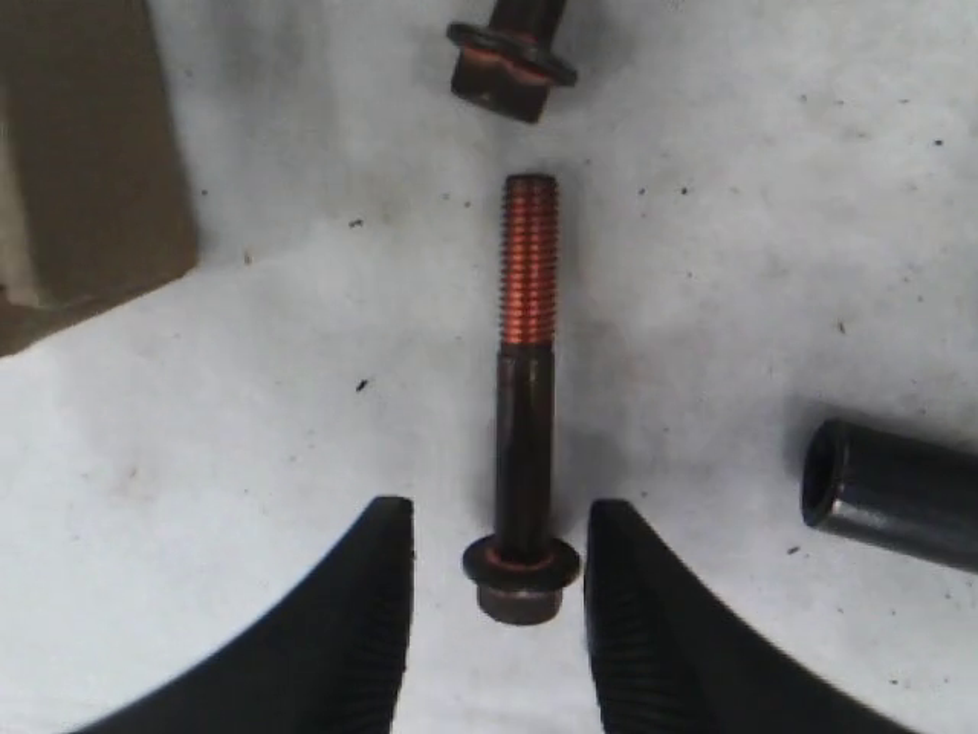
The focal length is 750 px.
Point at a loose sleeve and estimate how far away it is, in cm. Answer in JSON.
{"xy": [893, 488], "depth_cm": 11.1}
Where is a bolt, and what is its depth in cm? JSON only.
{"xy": [526, 412], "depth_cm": 12.3}
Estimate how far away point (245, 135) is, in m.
0.13
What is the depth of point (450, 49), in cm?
12.1
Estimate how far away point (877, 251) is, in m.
0.12
